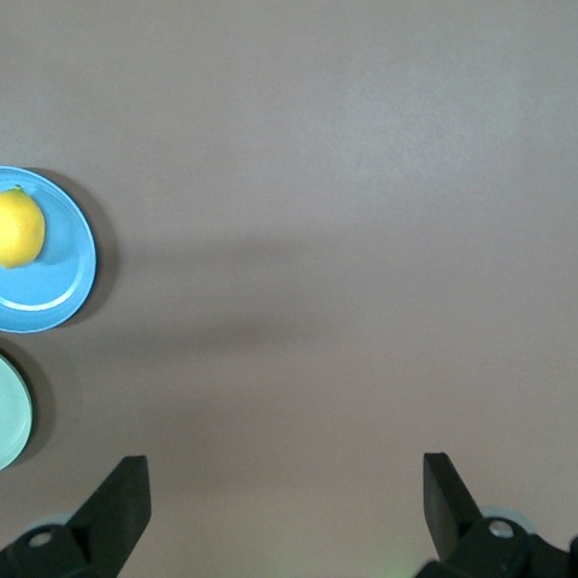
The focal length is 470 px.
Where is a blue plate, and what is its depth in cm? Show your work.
Location: (30, 298)
Edges: (13, 167), (13, 331)
Span in the image = 331 - 167 = 164 px
Physical span ≈ 19.7 cm
Distance from the camera = focal length * physical span / span in the image = 470 * 19.7 / 164 = 56.5 cm
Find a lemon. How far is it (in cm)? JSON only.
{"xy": [11, 223], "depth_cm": 49.8}
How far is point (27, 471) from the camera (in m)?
0.631
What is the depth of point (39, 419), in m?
0.615
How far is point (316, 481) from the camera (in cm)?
63.1
